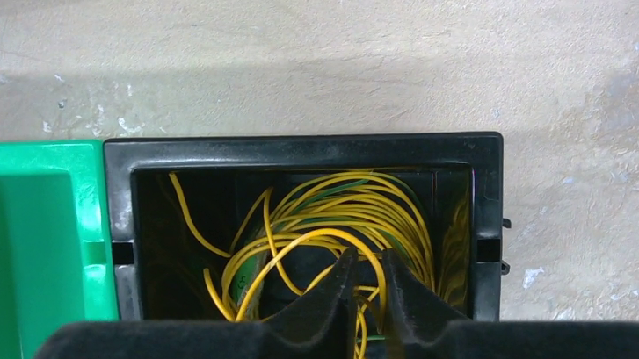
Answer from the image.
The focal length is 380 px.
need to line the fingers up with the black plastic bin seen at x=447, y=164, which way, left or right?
Right

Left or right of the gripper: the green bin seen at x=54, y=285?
Left

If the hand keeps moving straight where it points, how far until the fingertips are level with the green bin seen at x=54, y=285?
0.6 inches

